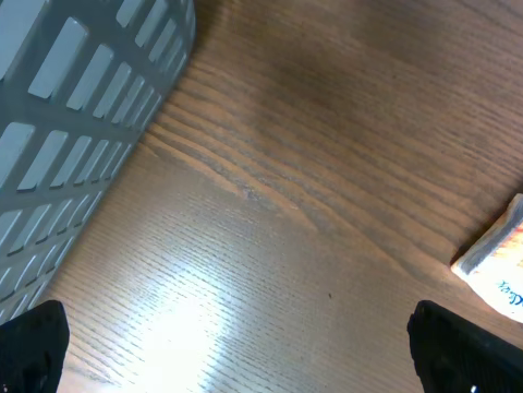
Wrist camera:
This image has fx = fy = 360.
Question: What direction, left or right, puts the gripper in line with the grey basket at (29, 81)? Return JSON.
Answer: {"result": "left"}

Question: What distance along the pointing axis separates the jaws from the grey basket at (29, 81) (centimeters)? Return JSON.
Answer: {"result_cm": 3.6}

